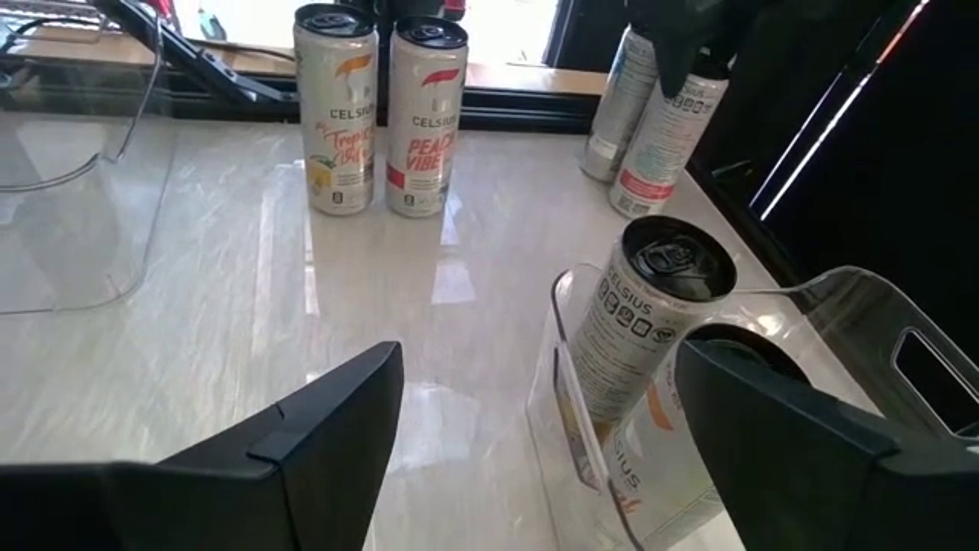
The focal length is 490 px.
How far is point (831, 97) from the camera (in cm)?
92.8
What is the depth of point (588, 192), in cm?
53.7
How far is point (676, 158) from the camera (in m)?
0.46
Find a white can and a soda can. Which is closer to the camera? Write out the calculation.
White can: pixel (667, 277), depth ~ 21.8 cm
Soda can: pixel (678, 115), depth ~ 42.8 cm
Compare the depths: 21.8 < 42.8
Closer: white can
